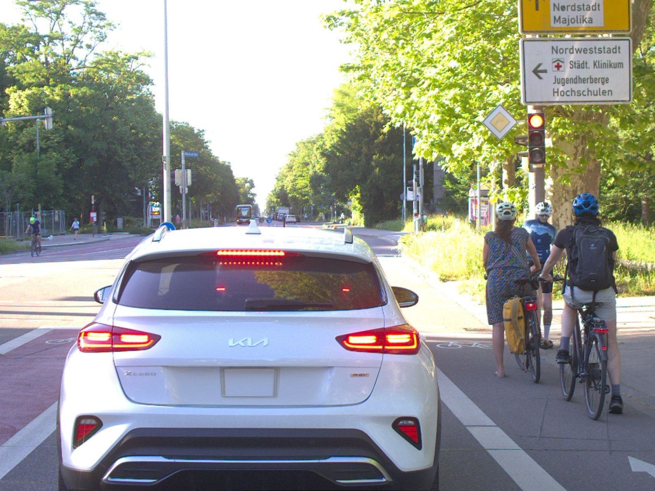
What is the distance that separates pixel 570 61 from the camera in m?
22.2

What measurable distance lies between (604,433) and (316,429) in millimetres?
4884

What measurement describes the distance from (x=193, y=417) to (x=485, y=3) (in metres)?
22.4

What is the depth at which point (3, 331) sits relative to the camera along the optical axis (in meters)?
18.7

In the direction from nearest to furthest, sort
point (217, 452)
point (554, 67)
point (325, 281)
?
point (217, 452)
point (325, 281)
point (554, 67)

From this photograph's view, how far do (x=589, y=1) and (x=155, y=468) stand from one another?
17.6m

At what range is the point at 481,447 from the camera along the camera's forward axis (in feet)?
31.5

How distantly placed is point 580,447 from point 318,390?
162 inches

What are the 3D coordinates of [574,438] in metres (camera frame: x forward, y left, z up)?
(10.25, -1.80, -1.40)

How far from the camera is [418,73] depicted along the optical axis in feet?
81.5

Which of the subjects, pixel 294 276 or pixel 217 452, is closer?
pixel 217 452

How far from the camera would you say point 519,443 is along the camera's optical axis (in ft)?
32.3

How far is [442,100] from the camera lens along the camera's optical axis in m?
23.7

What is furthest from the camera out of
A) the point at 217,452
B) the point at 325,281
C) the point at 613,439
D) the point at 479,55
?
the point at 479,55

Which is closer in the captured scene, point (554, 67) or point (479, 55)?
point (554, 67)

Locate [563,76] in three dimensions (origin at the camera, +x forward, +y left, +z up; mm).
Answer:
(22172, -3735, 2656)

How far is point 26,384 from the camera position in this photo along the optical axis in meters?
12.9

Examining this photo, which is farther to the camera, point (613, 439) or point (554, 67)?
point (554, 67)

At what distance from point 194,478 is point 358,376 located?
838 millimetres

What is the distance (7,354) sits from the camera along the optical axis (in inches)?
613

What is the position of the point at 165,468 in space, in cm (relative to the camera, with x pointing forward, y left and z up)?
(604, 70, -95)

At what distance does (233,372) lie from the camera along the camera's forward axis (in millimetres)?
6058

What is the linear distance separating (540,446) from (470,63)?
14.9 meters
